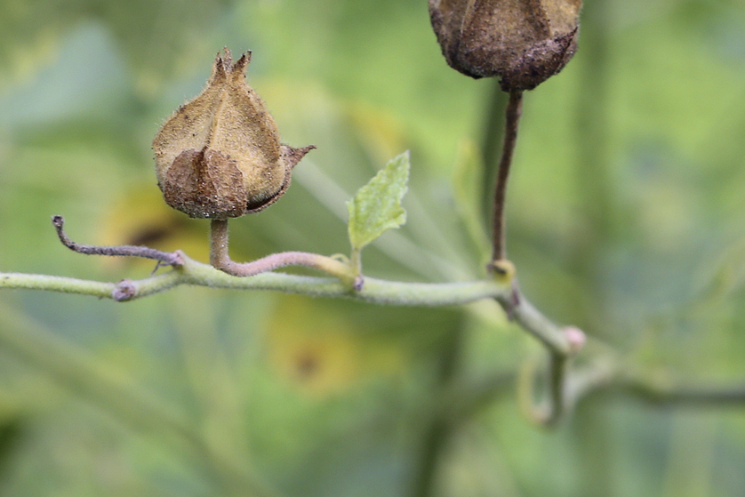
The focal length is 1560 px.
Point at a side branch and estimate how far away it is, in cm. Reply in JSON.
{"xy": [503, 180], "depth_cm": 18.9}
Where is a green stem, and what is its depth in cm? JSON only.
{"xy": [229, 284], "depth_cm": 18.0}
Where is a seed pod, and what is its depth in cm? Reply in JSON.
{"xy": [507, 14], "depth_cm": 17.7}
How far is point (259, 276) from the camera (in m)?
0.179
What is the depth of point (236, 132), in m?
0.176
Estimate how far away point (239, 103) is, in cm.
17.6
